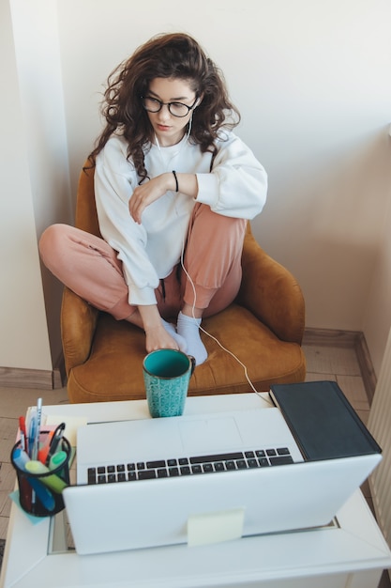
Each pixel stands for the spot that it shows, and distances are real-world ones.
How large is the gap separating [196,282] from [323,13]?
0.91 metres

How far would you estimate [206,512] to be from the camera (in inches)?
27.8

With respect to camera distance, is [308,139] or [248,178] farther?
[308,139]

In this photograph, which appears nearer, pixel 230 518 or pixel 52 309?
pixel 230 518

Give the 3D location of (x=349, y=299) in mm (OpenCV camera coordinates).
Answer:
(609, 20, 1918)

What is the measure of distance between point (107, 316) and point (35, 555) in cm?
79

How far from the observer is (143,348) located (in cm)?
130

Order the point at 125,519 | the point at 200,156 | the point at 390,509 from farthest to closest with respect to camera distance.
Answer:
the point at 200,156 > the point at 390,509 > the point at 125,519

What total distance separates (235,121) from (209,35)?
27 cm

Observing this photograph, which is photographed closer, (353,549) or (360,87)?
(353,549)

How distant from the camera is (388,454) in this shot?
113cm

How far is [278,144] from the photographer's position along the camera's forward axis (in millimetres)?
1663

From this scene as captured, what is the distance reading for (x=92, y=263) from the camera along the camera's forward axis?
1247 mm

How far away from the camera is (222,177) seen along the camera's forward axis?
48.7 inches

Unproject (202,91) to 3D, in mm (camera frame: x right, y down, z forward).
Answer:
(17, -519, 1244)

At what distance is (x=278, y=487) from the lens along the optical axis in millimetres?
689

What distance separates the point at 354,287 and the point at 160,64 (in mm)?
1145

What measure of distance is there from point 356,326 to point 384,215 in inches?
18.6

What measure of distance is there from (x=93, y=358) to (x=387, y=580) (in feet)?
2.90

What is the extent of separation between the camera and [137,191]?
121 cm

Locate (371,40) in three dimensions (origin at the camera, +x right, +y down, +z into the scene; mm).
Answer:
(540, -774, 1483)

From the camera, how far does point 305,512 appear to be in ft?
2.46

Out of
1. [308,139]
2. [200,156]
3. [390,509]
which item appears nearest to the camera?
[390,509]
